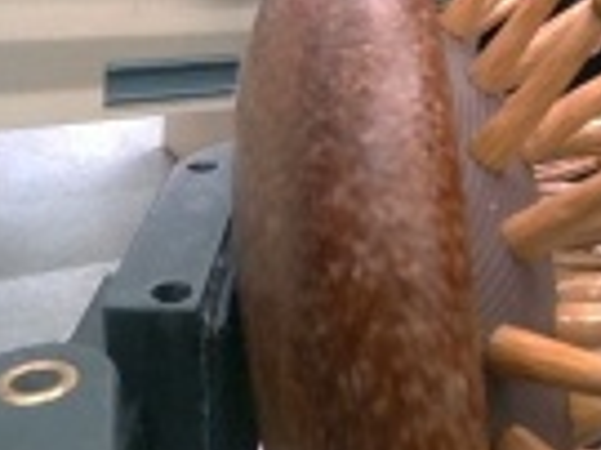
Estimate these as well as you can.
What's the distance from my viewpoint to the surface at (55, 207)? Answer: about 181 cm
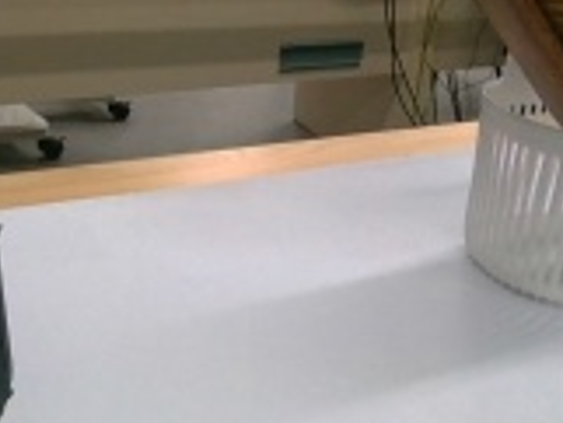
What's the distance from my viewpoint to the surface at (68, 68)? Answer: about 147 cm
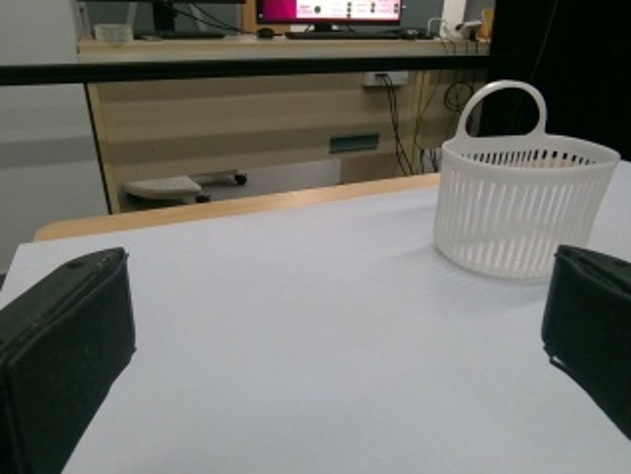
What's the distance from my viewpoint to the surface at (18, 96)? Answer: about 114 cm
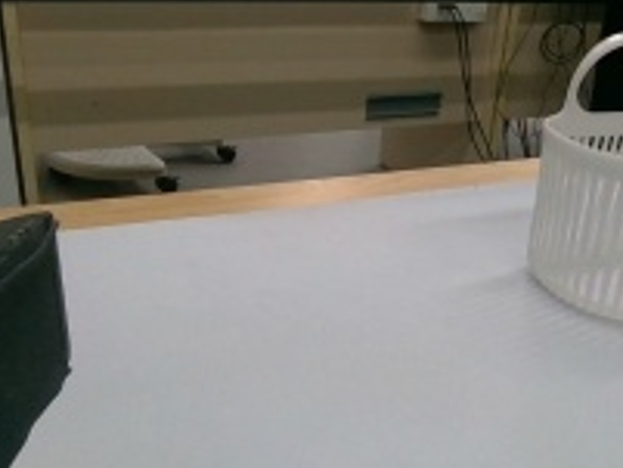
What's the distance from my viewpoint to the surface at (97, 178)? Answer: about 196 cm
